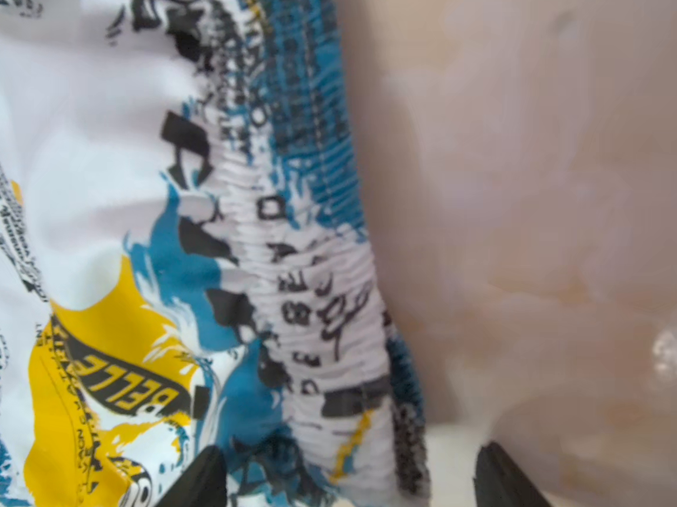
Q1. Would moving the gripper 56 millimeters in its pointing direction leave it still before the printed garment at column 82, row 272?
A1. no

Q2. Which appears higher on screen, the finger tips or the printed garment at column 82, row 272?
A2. the printed garment at column 82, row 272

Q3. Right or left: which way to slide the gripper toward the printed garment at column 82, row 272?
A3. left

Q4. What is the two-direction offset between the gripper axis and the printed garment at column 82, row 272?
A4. left by 70 millimeters, then up by 32 millimeters

